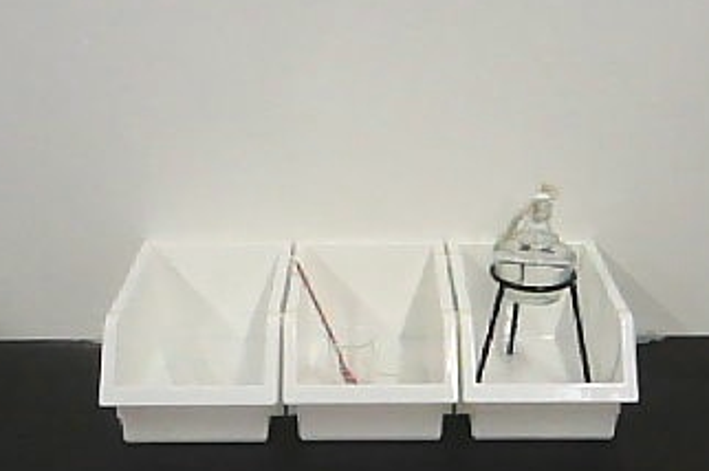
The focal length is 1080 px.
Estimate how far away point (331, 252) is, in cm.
112.5
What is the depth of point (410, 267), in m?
1.13
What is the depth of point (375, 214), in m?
1.12
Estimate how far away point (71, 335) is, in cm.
116.2
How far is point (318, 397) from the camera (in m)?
0.95
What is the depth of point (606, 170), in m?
1.09
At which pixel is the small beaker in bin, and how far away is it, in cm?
(344, 357), 107.4 cm
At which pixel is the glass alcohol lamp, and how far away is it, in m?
(533, 265), 1.016 m
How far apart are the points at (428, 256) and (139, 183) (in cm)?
30.3
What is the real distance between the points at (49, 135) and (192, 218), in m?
0.16
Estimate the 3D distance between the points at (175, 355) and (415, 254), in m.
0.27
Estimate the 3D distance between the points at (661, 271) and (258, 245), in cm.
42.2
